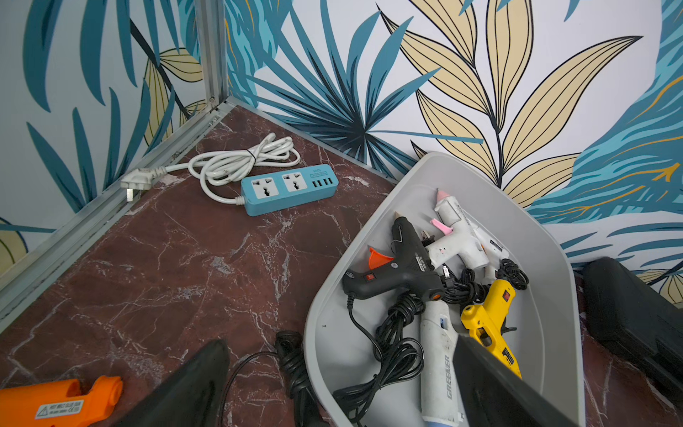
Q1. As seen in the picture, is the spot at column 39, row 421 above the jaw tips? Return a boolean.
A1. false

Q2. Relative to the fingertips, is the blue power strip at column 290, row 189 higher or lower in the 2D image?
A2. higher

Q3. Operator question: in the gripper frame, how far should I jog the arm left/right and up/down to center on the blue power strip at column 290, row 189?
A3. left: 3 inches, down: 2 inches

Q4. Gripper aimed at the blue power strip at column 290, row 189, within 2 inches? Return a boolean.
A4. false

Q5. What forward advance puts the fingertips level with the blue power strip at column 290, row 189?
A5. 12 inches

